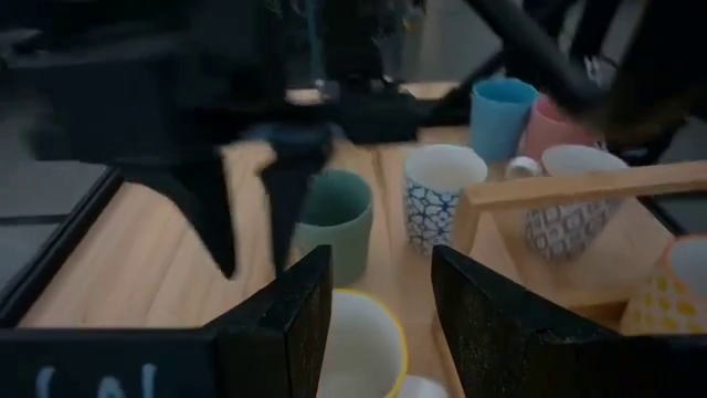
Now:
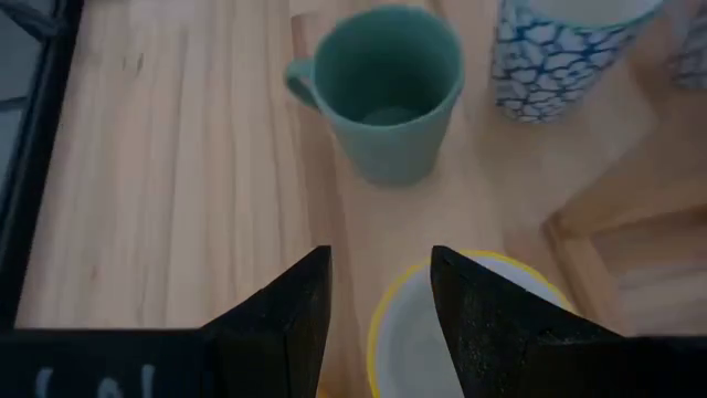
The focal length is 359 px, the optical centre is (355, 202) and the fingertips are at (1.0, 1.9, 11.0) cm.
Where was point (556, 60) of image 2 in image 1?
[430, 209]
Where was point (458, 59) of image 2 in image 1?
[371, 196]
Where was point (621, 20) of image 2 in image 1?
[454, 189]
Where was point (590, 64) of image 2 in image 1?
[449, 214]
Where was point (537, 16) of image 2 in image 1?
[414, 182]
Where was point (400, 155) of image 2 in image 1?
[336, 252]
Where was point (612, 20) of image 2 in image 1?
[450, 189]
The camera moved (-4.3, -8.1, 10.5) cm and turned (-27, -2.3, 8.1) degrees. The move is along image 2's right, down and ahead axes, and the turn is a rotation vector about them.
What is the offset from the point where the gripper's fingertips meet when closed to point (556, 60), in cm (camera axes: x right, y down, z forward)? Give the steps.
Match in image 1: (430, 209)
Lens distortion: small
Corrected for the turn = (430, 209) rotated by (27, 2.3, -8.1) degrees = (442, 13)
Parallax in x = 442 − 556 = -114 px
Pixels from centre = 442 − 355 = 87 px
Depth = (focal length × move right − pixels from centre × move ahead) ÷ parallax = (359 × (-4.3) − 87 × 10.5) ÷ (-114) = (-1543.7 − 913.5) ÷ (-114) = -2457.2 ÷ (-114) = 21.6 cm
Right of the camera ≈ 12.3 cm
Down from the camera ≈ -8.6 cm
Offset = (right, down, depth) − fingertips = (12.3, -8.6, 21.6) − (1.0, 1.9, 11.0) = (11.3, -10.5, 10.6) cm
If I closed now, would that point be between the fingertips? no
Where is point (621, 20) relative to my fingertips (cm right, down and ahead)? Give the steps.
Match in image 1: (454, 189)
Lens distortion: small
Corrected for the turn = (454, 189) rotated by (27, 2.3, -8.1) degrees = (470, -17)
Parallax in x = 470 − 621 = -151 px
Pixels from centre = 470 − 355 = 115 px
Depth = (focal length × move right − pixels from centre × move ahead) ÷ parallax = (359 × (-4.3) − 115 × 10.5) ÷ (-151) = (-1543.7 − 1207.5) ÷ (-151) = -2751.2 ÷ (-151) = 18.2 cm
Right of the camera ≈ 13.7 cm
Down from the camera ≈ -9.4 cm
Offset = (right, down, depth) − fingertips = (13.7, -9.4, 18.2) − (1.0, 1.9, 11.0) = (12.7, -11.3, 7.2) cm
If I closed now, would that point be between the fingertips? no
